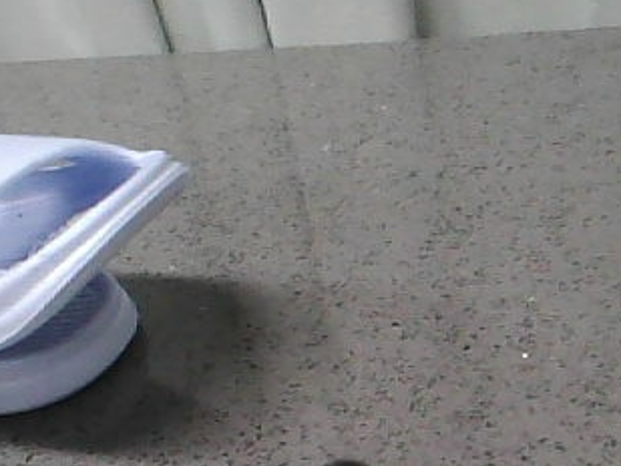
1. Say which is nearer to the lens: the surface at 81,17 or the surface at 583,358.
the surface at 583,358
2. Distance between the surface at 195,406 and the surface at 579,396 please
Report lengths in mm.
approximately 134 millimeters
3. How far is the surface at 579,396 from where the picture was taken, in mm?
approximately 320 millimeters
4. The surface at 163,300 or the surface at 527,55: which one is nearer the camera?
the surface at 163,300
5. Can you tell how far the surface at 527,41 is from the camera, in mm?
approximately 569 millimeters
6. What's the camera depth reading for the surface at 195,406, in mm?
approximately 352 millimeters
